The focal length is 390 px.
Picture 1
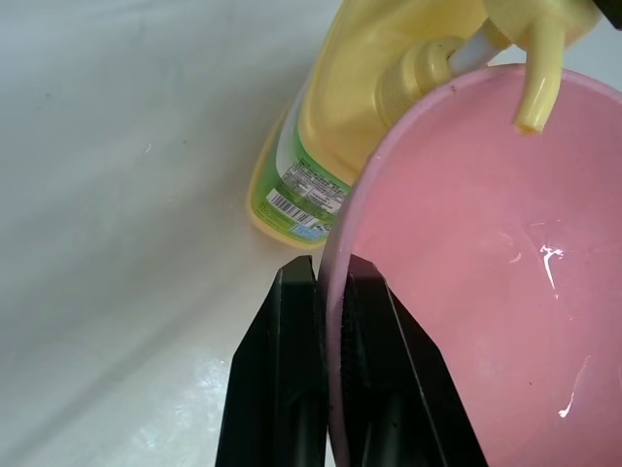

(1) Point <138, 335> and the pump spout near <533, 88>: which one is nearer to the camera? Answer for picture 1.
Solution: pump spout near <533, 88>
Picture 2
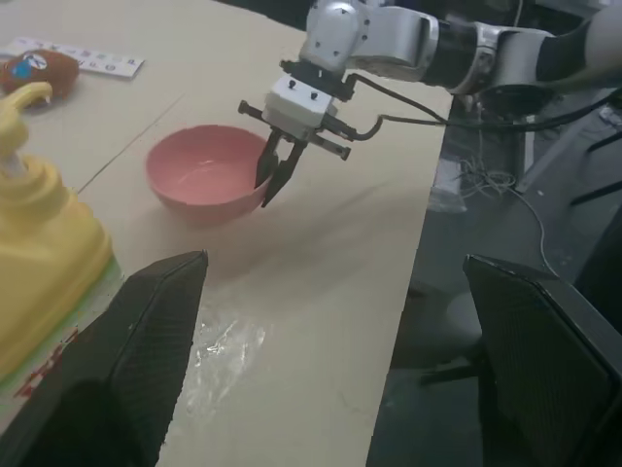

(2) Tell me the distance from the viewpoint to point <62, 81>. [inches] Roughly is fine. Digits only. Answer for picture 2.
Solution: 21
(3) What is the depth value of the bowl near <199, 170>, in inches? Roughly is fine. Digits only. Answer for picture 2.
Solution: 17
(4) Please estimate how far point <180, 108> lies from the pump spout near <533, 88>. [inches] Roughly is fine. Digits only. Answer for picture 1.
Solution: 9
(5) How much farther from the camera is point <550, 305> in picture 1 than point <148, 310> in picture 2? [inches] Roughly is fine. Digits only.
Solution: 3
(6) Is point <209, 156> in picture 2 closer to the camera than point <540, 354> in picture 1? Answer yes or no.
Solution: No.
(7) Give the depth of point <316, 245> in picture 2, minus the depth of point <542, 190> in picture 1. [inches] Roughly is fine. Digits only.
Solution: 12
